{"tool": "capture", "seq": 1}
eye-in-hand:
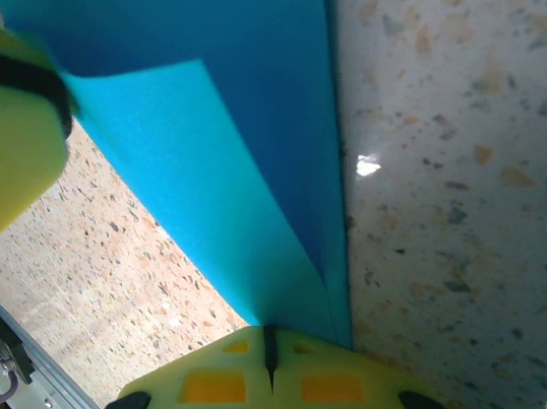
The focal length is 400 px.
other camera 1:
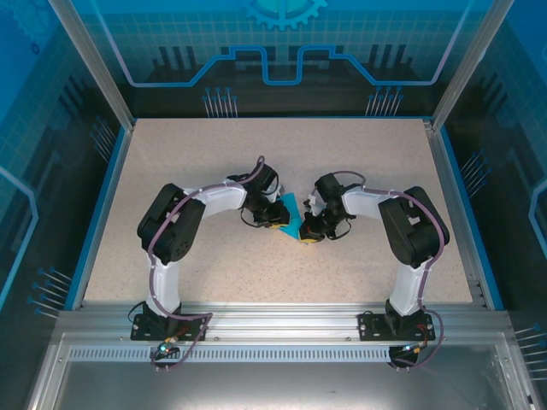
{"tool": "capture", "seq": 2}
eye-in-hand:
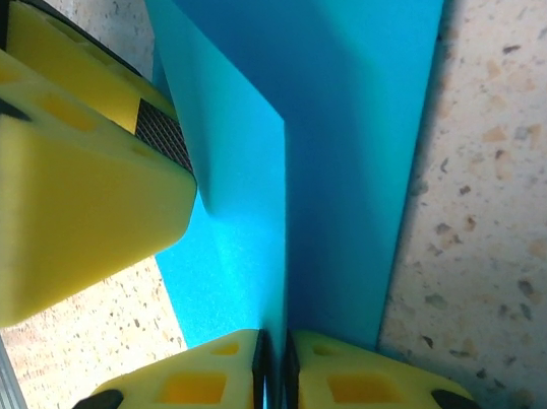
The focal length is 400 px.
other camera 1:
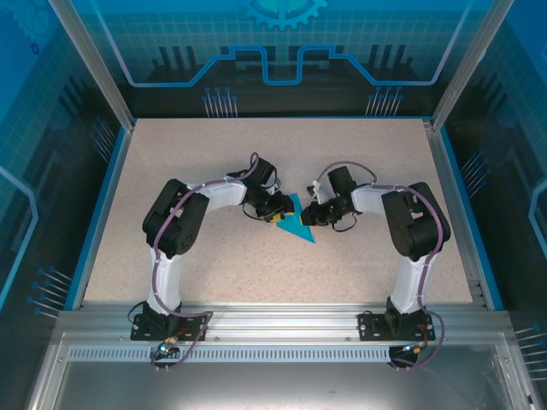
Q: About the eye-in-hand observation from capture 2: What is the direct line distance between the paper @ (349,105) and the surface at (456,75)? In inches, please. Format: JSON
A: {"estimate_in": 0.8}
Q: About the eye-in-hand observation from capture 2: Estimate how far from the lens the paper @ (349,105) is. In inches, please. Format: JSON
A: {"estimate_in": 3.1}
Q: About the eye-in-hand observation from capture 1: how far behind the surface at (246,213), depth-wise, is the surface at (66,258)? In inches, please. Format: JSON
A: {"estimate_in": 3.5}
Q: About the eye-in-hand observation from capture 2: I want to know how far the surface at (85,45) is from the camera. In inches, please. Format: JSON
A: {"estimate_in": 4.4}
